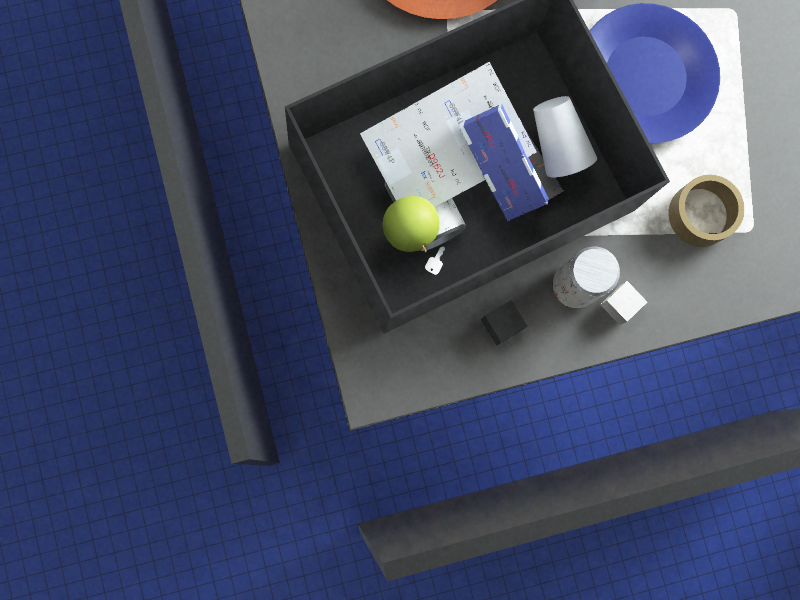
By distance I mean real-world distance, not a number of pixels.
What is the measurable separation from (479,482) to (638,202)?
80.9 cm

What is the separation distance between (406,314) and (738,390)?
100.9 cm

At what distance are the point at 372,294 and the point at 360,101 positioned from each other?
10.91 inches

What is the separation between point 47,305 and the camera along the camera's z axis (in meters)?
2.161

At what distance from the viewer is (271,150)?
2.233 meters

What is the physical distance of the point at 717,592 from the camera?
85.27 inches

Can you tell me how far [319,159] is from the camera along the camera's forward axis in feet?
5.285

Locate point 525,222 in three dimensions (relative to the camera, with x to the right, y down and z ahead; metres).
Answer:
(0.177, -0.109, 1.618)

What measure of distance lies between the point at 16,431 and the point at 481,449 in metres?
0.867

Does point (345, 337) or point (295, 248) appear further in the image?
point (295, 248)

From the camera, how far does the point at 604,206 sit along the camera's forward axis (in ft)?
5.343

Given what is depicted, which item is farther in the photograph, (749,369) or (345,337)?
(749,369)

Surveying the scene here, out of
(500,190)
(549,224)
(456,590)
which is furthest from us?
(456,590)

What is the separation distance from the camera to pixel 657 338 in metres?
1.610

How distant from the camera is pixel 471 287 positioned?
154.7cm

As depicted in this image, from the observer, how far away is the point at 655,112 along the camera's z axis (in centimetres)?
165.3

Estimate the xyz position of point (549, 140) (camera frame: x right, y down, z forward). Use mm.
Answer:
(199, -212, 1523)
